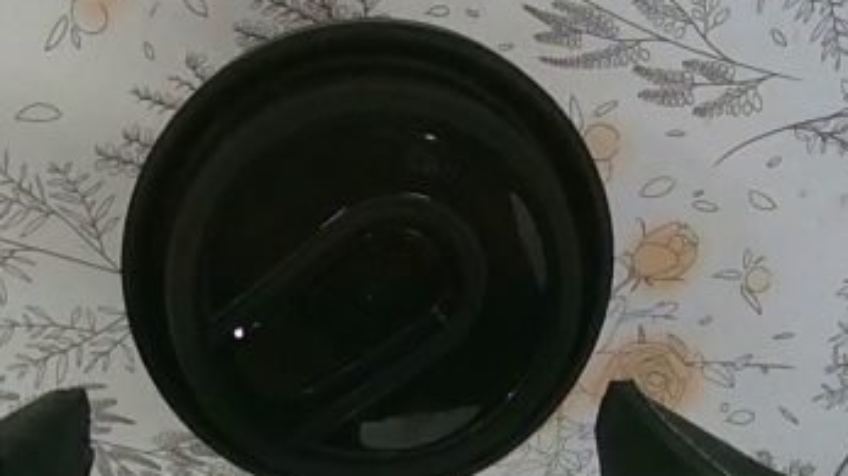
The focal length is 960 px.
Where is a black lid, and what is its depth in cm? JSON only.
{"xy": [370, 233], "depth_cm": 15.9}
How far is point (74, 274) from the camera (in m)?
0.266
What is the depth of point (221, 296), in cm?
16.1
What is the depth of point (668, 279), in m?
0.276
